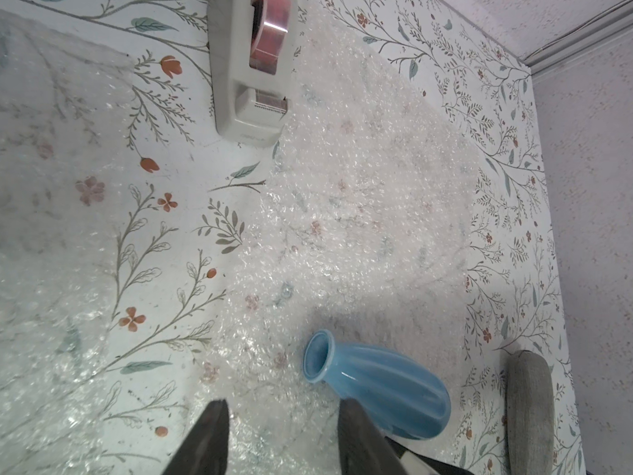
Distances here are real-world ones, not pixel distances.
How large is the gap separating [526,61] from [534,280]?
1.372 ft

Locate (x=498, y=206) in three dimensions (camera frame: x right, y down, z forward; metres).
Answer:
(0.269, -0.043, 0.480)

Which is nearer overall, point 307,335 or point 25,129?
point 25,129

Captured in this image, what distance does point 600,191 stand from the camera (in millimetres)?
606

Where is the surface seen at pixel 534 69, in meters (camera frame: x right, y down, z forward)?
(0.442, -0.321, 0.668)

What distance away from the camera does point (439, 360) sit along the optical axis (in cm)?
34.9

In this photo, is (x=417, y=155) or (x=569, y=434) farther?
(x=569, y=434)

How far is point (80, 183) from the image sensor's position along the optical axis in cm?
17.0

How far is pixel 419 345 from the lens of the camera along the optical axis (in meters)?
0.330

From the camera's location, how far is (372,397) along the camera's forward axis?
0.241 metres

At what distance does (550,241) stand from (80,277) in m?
0.688

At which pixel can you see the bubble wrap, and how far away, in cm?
(371, 199), 31.3 cm

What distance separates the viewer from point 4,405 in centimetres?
13.8

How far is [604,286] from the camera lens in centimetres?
59.3

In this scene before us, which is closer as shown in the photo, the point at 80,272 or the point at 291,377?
the point at 80,272

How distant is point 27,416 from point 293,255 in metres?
0.183

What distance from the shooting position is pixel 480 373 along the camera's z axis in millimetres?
400

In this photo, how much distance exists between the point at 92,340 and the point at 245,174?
0.143m
